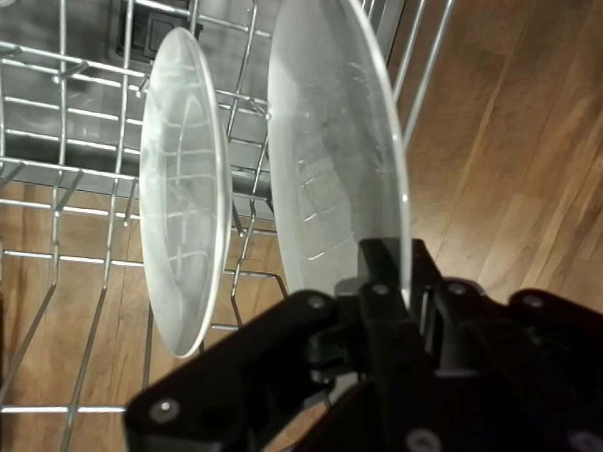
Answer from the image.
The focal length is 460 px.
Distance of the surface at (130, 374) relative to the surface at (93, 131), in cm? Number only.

65

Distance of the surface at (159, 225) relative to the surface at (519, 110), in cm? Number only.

101

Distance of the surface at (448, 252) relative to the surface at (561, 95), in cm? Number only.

47

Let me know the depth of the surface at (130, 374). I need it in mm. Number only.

1140

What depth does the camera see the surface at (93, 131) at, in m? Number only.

0.75

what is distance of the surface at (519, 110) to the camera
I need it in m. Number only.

1.09

